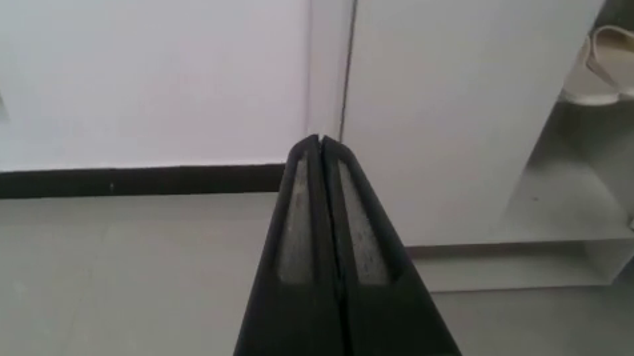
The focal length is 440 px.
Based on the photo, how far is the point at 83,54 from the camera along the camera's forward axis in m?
0.62

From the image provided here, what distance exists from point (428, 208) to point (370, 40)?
0.25m

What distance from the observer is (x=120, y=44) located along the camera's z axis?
0.62m

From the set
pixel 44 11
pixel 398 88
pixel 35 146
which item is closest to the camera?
pixel 398 88

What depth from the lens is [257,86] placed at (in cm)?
68.7

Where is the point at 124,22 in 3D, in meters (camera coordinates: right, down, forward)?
(-0.279, -0.225, 0.598)

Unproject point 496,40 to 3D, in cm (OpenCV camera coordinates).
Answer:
(16.6, -12.9, 41.4)

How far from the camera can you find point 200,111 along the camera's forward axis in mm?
702

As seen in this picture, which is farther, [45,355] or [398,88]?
[45,355]

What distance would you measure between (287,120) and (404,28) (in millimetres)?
367

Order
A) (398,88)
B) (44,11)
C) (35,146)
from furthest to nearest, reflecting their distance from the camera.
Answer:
(35,146) → (44,11) → (398,88)

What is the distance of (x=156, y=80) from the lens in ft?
2.16

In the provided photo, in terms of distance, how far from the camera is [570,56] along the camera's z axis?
439 mm

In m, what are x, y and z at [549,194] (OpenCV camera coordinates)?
(0.356, 0.024, 0.695)

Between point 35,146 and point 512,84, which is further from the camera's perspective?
point 35,146

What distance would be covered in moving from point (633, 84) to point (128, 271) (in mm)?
761

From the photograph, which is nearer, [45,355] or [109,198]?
[45,355]

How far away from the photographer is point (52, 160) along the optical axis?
0.72 meters

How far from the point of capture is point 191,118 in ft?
2.32

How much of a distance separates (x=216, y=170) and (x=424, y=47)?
472 millimetres

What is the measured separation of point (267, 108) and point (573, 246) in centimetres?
57.0

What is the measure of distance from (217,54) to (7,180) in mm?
454

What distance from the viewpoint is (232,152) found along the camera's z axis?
0.76 m
